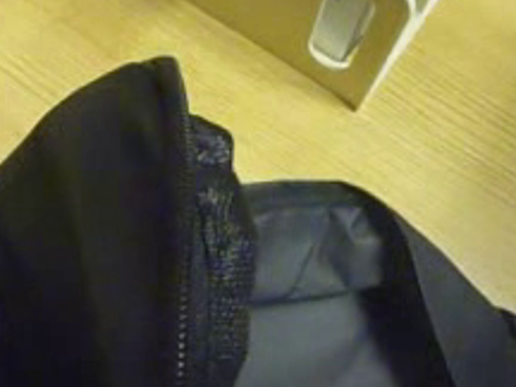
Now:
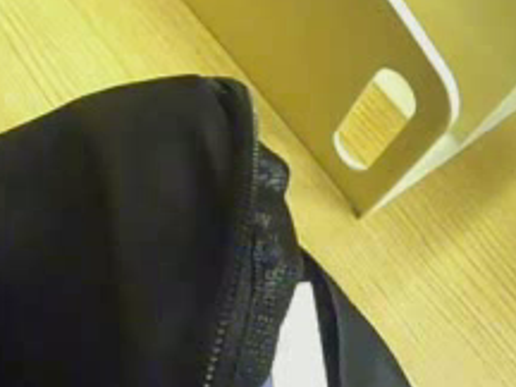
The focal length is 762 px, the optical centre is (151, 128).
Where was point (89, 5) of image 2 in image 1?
out of view
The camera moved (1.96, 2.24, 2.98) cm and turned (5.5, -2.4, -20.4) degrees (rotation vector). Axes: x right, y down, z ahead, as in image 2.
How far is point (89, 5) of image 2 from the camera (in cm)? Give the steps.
In image 1: out of view, so can't triangulate
Depth ~ 49.1 cm
